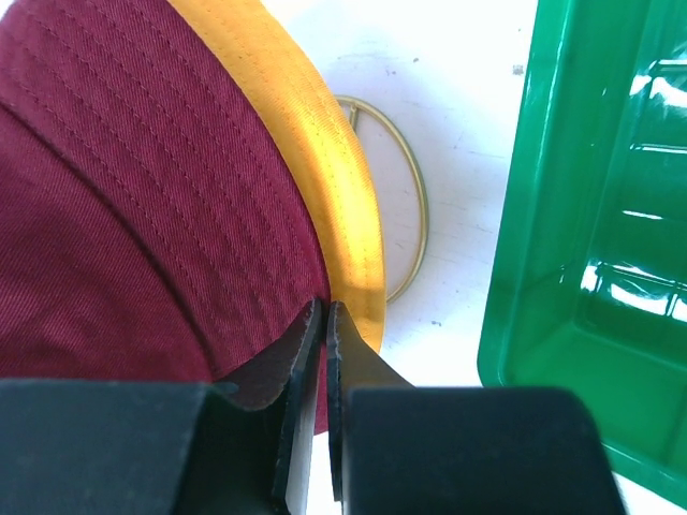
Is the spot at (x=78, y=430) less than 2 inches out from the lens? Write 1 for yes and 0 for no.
1

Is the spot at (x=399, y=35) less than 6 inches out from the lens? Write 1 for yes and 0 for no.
0

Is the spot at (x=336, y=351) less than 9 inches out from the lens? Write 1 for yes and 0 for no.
1

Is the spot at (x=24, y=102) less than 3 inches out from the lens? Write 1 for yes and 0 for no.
0

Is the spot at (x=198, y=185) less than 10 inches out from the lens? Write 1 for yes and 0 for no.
1

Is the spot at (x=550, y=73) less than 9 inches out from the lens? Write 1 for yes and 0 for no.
1

